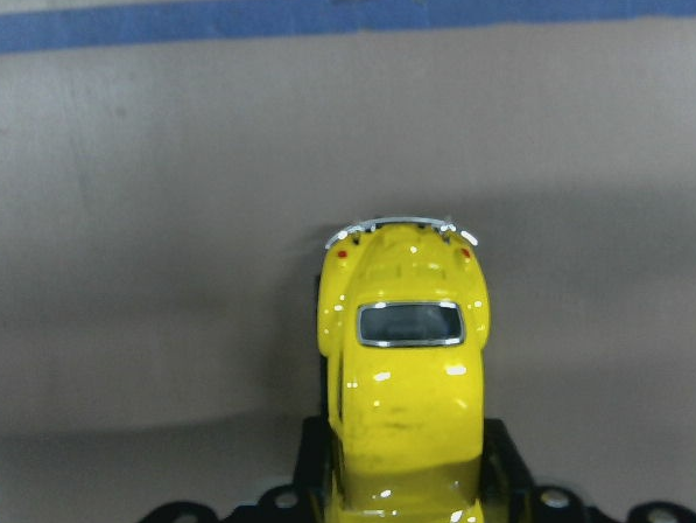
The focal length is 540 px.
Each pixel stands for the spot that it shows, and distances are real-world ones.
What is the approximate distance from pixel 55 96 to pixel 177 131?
0.035 metres

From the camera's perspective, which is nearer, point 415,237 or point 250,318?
point 415,237

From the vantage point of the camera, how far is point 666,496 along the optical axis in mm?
177

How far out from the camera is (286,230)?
0.159 meters

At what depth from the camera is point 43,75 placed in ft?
0.494

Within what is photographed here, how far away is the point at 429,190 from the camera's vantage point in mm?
157

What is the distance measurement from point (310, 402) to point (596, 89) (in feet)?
0.411

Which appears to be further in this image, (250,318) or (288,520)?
(250,318)

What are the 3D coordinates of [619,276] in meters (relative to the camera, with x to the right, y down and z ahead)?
(0.082, 0.004, 0.162)

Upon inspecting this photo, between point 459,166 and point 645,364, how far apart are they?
0.086 m

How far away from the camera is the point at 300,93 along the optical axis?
0.497ft

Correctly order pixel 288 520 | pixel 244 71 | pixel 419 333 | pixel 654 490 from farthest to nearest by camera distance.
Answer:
pixel 654 490 → pixel 244 71 → pixel 419 333 → pixel 288 520

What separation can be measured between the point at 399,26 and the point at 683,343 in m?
0.129

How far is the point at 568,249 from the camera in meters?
0.160

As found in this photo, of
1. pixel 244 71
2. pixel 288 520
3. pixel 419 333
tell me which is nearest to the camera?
pixel 288 520

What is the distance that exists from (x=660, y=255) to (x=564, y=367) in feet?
0.145

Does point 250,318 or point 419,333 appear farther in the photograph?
point 250,318

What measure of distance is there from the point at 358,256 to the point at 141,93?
0.250 feet

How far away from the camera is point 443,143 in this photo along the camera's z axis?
0.154 meters

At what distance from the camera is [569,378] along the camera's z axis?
0.553ft

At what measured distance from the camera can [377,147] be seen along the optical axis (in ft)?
0.506

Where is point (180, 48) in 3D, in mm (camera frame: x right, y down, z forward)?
(-46, -58, 149)

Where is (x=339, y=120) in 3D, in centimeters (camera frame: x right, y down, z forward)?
(-0.2, -4.0, 15.3)
